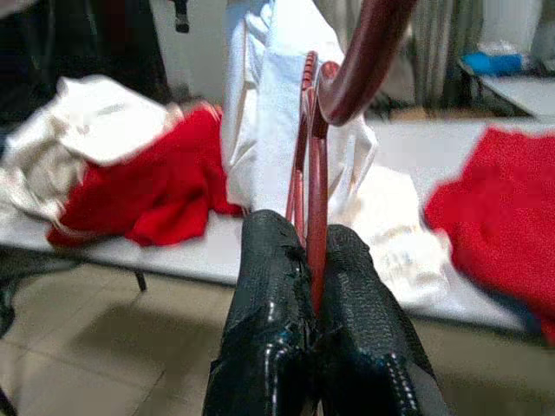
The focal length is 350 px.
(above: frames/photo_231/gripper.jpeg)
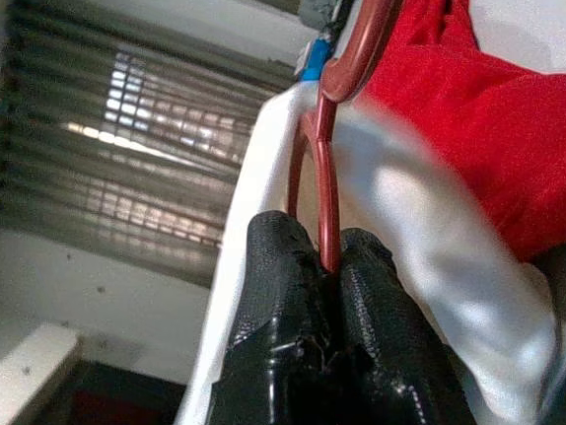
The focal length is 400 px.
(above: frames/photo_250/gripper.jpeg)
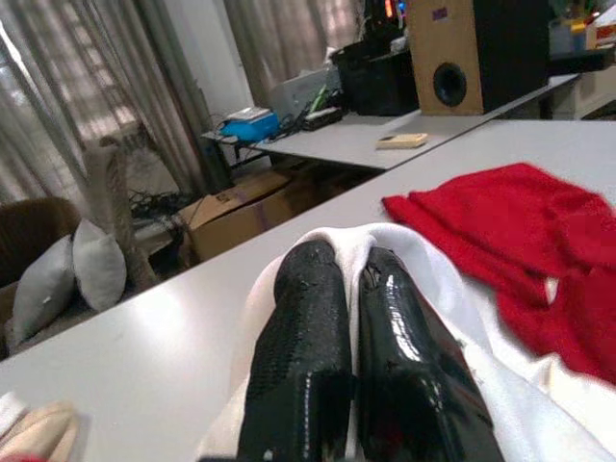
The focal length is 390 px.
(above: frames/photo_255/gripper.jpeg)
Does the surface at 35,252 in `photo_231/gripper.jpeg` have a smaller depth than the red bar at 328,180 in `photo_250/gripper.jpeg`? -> Nope.
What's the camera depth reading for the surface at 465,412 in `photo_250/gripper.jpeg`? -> 58 millimeters.
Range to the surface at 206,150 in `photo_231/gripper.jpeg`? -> 560 millimeters.
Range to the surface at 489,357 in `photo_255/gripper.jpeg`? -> 70 millimeters.
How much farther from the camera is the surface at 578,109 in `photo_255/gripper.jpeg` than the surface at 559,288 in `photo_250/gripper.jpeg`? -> 905 millimeters.
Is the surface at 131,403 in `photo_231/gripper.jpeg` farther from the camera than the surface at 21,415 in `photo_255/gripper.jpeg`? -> Yep.
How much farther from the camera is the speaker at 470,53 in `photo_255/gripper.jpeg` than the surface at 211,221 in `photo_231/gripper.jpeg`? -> 432 millimeters.
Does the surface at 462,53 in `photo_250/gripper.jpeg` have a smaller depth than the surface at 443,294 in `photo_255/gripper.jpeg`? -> Nope.
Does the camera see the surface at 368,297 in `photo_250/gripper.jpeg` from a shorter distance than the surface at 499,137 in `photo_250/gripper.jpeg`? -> Yep.
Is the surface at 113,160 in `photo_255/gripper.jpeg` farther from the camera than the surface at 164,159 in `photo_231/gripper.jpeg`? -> Yep.
